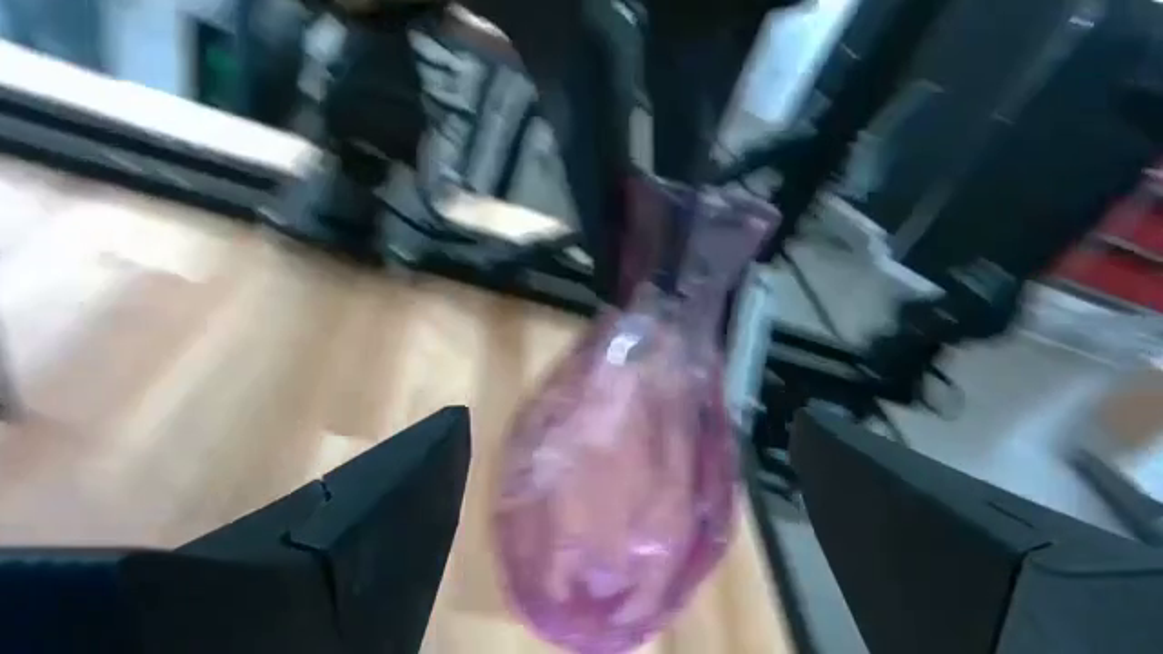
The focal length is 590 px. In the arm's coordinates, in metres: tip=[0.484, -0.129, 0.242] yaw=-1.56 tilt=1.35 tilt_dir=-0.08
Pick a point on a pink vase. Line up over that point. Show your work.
Pink vase: pixel (620, 465)
Going straight down, the gripper lands at: (588, 525)
Gap right in the image ≈ 0.004 m
Gap up in the image ≈ 0.010 m
Image right, in the arm's axes = (cos(yaw), sin(yaw)) = (cos(-1.56), sin(-1.56)) = (0.011, -1.000)
Image up, in the arm's axes = (-sin(yaw), cos(yaw)) = (1.000, 0.011)
Move = gap right × image right + gap up × image up = 0.004 × (0.011, -1.000) + 0.010 × (1.000, 0.011) = (0.010, -0.004) m
Goal = tip + move = (0.484, -0.129) + (0.010, -0.004) = (0.494, -0.133) m
Distance to move = √(0.010² + (-0.004)²) = 0.011 m
Lined up before the move (within 0.02 m)? 0.011 < 0.02, so yes
